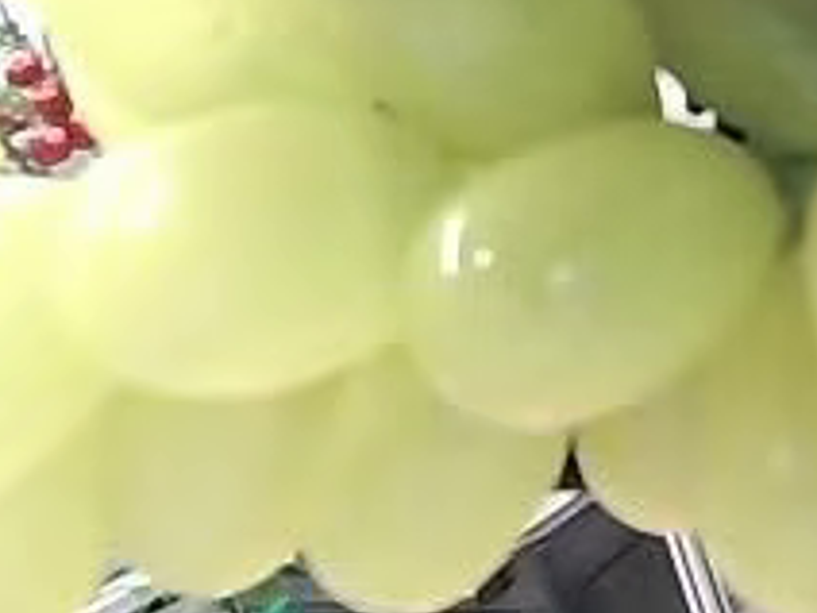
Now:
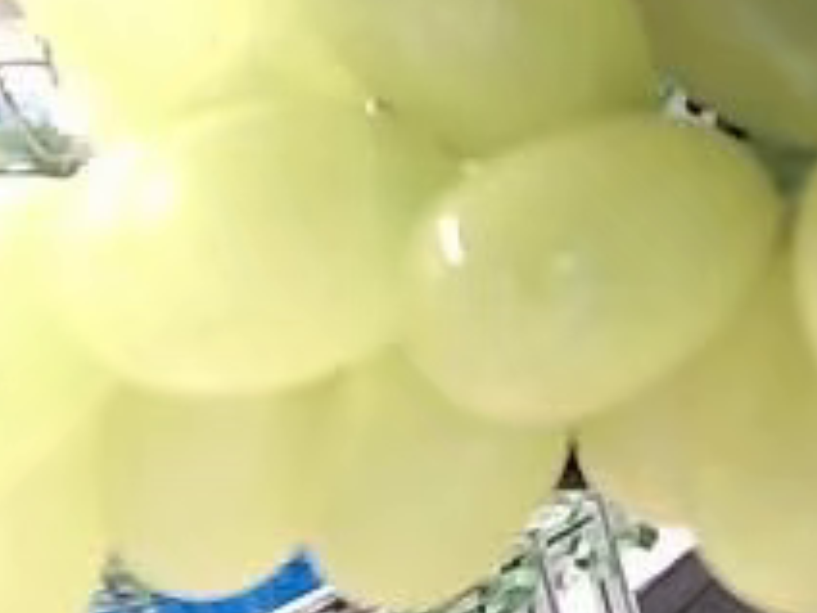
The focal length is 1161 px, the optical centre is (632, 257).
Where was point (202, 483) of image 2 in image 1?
moved
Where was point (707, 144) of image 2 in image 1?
moved
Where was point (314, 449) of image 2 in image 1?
moved
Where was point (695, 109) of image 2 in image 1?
moved
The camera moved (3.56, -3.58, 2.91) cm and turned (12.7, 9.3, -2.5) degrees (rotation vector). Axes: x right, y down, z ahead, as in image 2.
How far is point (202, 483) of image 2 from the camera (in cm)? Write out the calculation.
Match in image 1: it moved, so can't triangulate
Depth ~ 7.8 cm
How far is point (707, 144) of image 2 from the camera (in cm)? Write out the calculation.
Match in image 1: it moved, so can't triangulate
Depth ~ 7.3 cm
